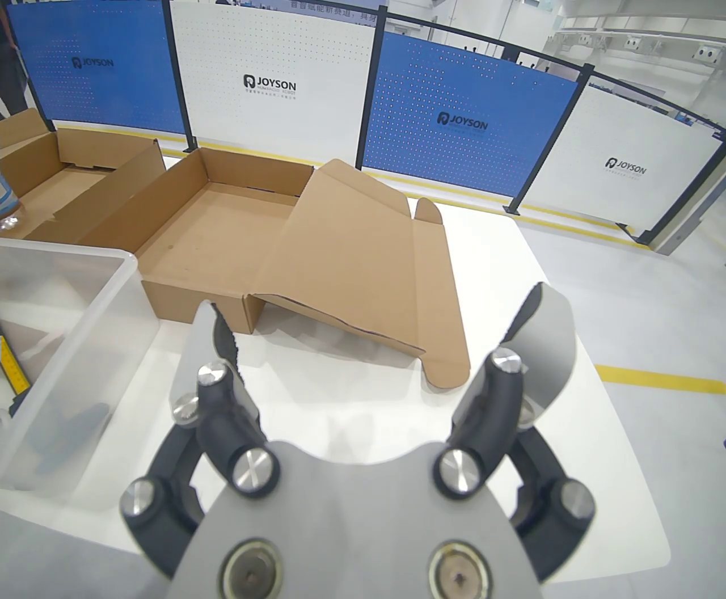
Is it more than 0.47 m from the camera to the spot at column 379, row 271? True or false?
false
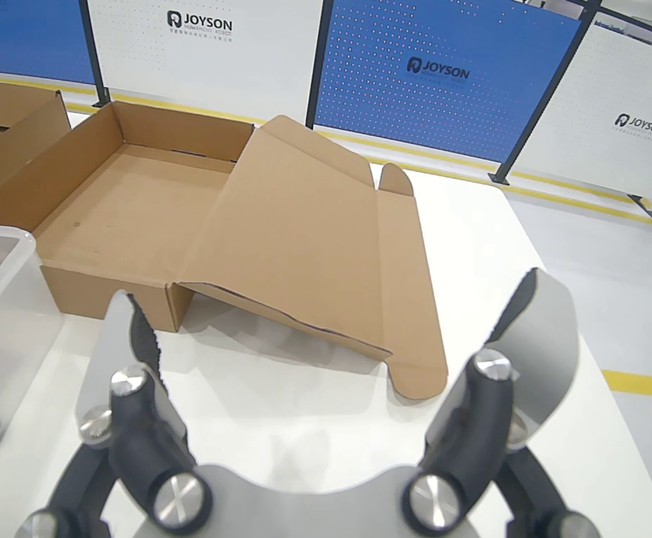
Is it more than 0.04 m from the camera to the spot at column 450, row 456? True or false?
true
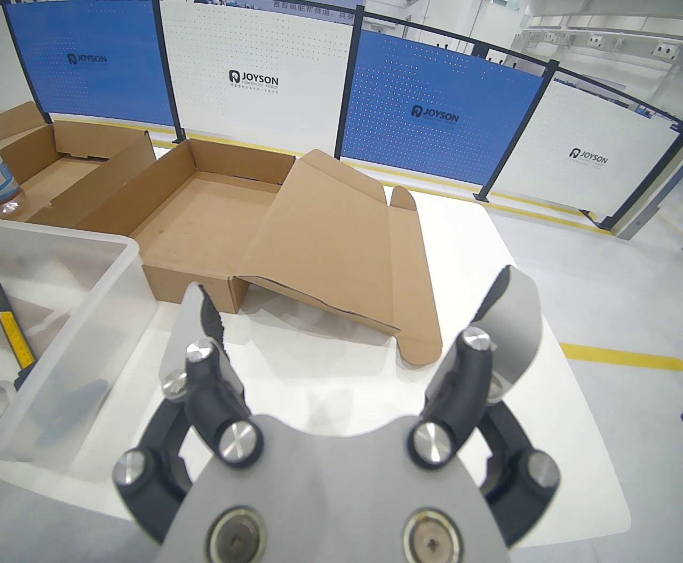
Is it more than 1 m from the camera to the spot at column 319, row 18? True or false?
true
